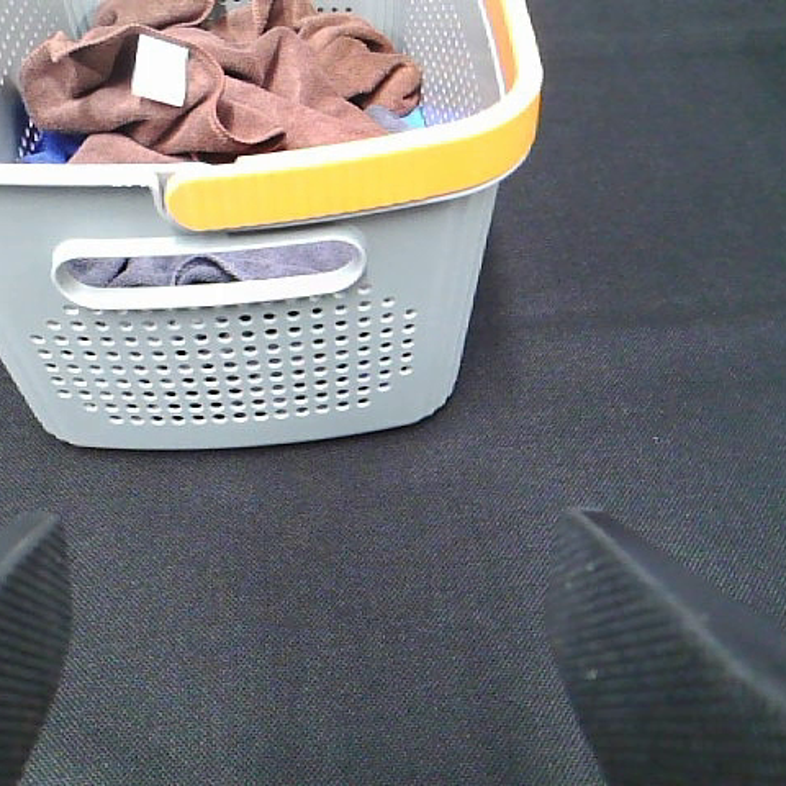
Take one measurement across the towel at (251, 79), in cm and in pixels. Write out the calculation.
Actual size ≈ 24.8 cm
Edges: (20, 82), (419, 77)
Apparent size = √((419 - 20)² + (82 - 77)²) = 399 px
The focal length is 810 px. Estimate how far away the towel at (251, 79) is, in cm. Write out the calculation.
Distance from the camera = focal length · actual size / apparent size = 810 · 24.8 / 399 = 50.3 cm
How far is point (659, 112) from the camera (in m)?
0.602
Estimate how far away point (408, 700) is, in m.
0.345
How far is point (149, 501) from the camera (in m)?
0.415
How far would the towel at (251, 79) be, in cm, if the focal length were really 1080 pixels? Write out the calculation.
Distance from the camera = focal length · actual size / apparent size = 1080 · 24.8 / 399 = 67.1 cm
